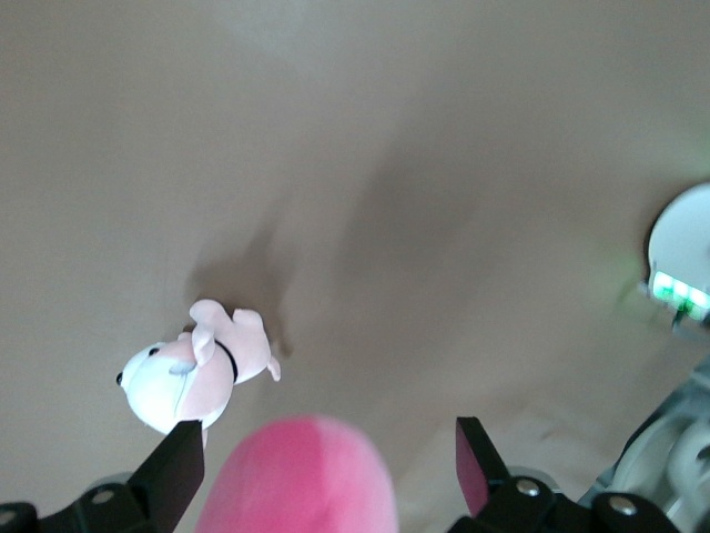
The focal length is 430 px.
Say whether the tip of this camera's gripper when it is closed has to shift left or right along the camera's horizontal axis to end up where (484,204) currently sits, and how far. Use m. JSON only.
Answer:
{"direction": "right", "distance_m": 0.176}

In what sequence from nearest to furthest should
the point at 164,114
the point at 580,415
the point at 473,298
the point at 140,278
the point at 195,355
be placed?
1. the point at 195,355
2. the point at 164,114
3. the point at 140,278
4. the point at 473,298
5. the point at 580,415

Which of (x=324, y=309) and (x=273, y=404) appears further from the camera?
(x=273, y=404)

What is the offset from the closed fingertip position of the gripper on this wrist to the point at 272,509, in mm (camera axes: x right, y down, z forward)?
(-37, 76, 77)

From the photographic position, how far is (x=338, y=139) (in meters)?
0.507

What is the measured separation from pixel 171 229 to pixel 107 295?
0.130 metres

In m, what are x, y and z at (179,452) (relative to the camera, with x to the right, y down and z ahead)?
(-0.054, 0.056, 0.129)

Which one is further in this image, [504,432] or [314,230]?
[504,432]

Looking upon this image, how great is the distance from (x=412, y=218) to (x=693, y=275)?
0.365 metres

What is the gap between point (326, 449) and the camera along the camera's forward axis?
0.280m

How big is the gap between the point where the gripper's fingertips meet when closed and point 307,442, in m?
0.134

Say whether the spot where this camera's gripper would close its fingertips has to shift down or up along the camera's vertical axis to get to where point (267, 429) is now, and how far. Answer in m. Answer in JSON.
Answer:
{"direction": "down", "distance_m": 0.055}

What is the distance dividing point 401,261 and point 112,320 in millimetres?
392

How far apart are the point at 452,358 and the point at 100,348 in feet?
1.642

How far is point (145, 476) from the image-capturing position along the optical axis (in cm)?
11.5

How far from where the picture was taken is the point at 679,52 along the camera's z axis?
511 mm

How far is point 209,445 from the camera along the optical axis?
0.668 meters

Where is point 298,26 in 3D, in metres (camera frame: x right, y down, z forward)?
(-0.063, -0.259, 0.456)

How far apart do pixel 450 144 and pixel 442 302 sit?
0.714ft

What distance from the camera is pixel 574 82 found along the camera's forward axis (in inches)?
20.12

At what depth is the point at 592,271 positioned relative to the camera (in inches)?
24.36

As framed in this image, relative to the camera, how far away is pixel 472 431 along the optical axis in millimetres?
134

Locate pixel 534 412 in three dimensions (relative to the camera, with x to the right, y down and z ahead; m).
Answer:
(0.295, 0.241, 0.714)

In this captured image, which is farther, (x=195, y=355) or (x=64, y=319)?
(x=64, y=319)

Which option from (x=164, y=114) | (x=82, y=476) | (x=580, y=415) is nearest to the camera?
(x=164, y=114)

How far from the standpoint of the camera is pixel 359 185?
53.2 centimetres

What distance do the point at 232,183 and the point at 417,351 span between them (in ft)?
1.155
